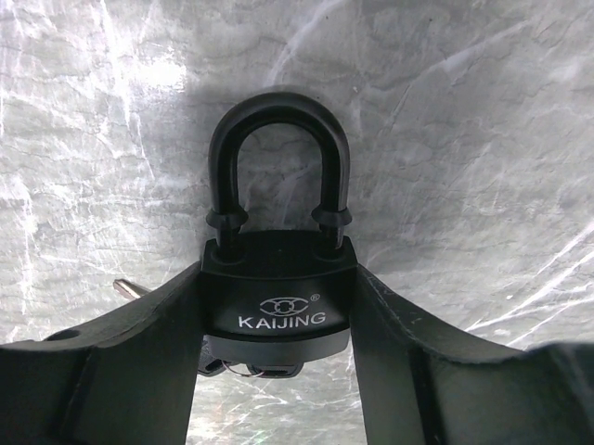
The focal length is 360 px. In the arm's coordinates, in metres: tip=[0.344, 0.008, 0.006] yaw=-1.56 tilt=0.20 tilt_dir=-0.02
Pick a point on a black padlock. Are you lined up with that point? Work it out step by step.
Black padlock: at (277, 292)
Going straight down, the gripper lands at: (281, 267)
Gap right in the picture: about -0.001 m
Gap up in the picture: about 0.016 m (as if seen from straight overhead; perspective puts the point's pixel below the landing spot)
Picture right, in the arm's axes = (cos(yaw), sin(yaw)) = (cos(-1.56), sin(-1.56)) = (0.011, -1.000)
Picture up, in the arm's axes = (-sin(yaw), cos(yaw)) = (1.000, 0.011)
Move = gap right * picture right + gap up * picture up = -0.001 * (0.011, -1.000) + 0.016 * (1.000, 0.011) = (0.016, 0.001) m
New position = tip + move = (0.344, 0.008) + (0.016, 0.001) = (0.360, 0.009) m
Length of the move = sqrt(0.016^2 + 0.001^2) = 0.016 m
Lined up (within 0.02 m)? 0.016 < 0.02, so yes
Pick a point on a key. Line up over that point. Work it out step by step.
Key: at (125, 288)
Going straight down, the gripper lands at: (281, 267)
Gap right in the picture: about -0.069 m
Gap up in the picture: about -0.015 m
Picture right, in the arm's axes = (cos(yaw), sin(yaw)) = (cos(-1.56), sin(-1.56)) = (0.011, -1.000)
Picture up, in the arm's axes = (-sin(yaw), cos(yaw)) = (1.000, 0.011)
Move = gap right * picture right + gap up * picture up = -0.069 * (0.011, -1.000) + (-0.015) * (1.000, 0.011) = (-0.016, 0.069) m
New position = tip + move = (0.344, 0.008) + (-0.016, 0.069) = (0.328, 0.077) m
Length of the move = sqrt((-0.016)^2 + 0.069^2) = 0.071 m
Lined up already (within 0.02 m)? 0.071 >= 0.02, so no
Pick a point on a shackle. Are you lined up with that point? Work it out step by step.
Shackle: at (279, 158)
Going straight down, the gripper lands at: (281, 267)
Gap right in the picture: about 0.001 m
Gap up in the picture: about 0.051 m
Picture right, in the arm's axes = (cos(yaw), sin(yaw)) = (cos(-1.56), sin(-1.56)) = (0.011, -1.000)
Picture up, in the arm's axes = (-sin(yaw), cos(yaw)) = (1.000, 0.011)
Move = gap right * picture right + gap up * picture up = 0.001 * (0.011, -1.000) + 0.051 * (1.000, 0.011) = (0.051, 0.000) m
New position = tip + move = (0.344, 0.008) + (0.051, 0.000) = (0.395, 0.008) m
Length of the move = sqrt(0.051^2 + 0.000^2) = 0.051 m
Lined up (within 0.02 m)? 0.051 >= 0.02, so no
